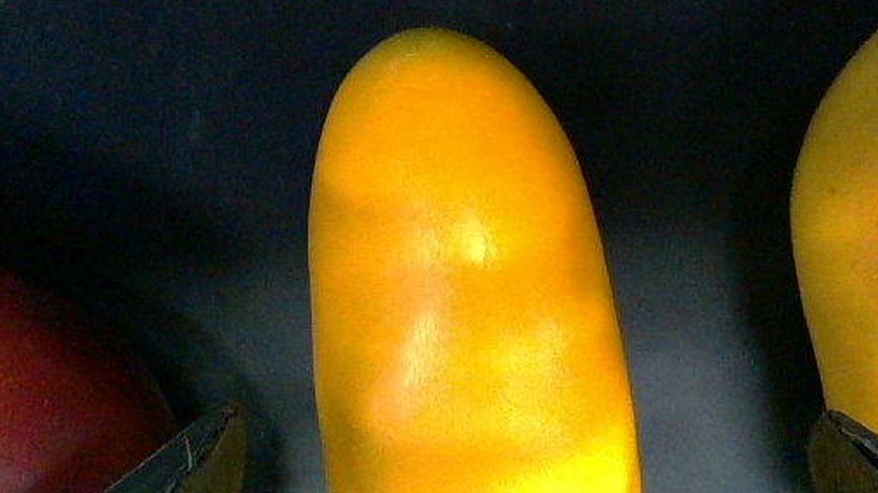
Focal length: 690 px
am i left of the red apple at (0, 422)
no
